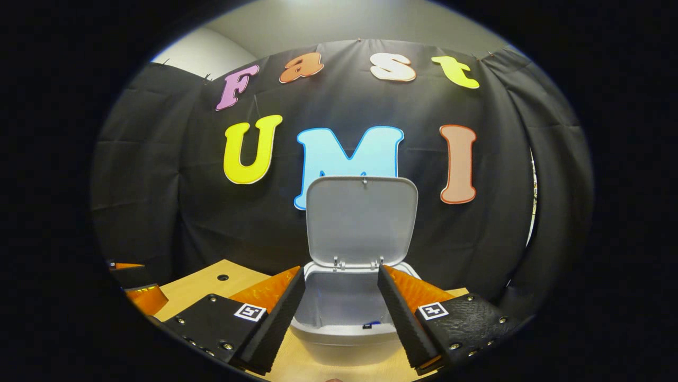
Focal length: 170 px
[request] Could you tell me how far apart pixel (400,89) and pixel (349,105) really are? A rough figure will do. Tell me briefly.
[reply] Best guess: 8 inches.
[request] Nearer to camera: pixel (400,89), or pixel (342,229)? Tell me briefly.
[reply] Pixel (342,229) is in front.
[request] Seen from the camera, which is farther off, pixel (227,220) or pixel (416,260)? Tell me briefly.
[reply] Pixel (227,220).
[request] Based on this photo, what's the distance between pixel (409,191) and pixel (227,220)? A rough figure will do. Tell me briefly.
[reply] I'd say 29 inches.
